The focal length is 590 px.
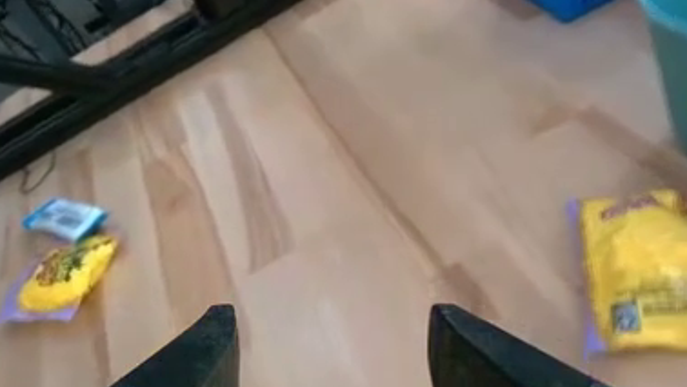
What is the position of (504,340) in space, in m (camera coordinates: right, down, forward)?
(0.024, 0.022, 0.090)

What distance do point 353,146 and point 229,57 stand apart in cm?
20.8

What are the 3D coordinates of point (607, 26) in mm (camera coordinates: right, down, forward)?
(156, -99, 373)

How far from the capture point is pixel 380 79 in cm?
42.2

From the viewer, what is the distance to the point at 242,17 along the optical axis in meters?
0.544

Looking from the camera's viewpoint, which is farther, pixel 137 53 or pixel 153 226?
pixel 137 53

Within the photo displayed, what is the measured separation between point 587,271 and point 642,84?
0.129 m

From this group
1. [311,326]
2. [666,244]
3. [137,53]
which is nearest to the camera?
[666,244]

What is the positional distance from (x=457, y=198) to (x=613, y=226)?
0.085m

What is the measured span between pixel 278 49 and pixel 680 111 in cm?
32.3

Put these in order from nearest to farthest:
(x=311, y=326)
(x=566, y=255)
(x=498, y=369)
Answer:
(x=498, y=369) < (x=566, y=255) < (x=311, y=326)

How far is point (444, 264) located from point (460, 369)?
0.674ft

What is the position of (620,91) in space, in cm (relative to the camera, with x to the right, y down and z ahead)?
(14.7, -5.4, 33.3)

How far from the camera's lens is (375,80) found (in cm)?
42.4

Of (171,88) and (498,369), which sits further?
(171,88)

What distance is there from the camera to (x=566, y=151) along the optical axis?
0.317 metres

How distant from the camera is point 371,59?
445 mm

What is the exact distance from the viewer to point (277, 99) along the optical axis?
456 mm

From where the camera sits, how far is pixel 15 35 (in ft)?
4.975

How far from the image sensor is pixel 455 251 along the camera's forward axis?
0.978ft

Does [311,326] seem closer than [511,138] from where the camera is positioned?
Yes

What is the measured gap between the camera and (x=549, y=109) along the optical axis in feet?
1.125

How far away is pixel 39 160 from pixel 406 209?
387mm
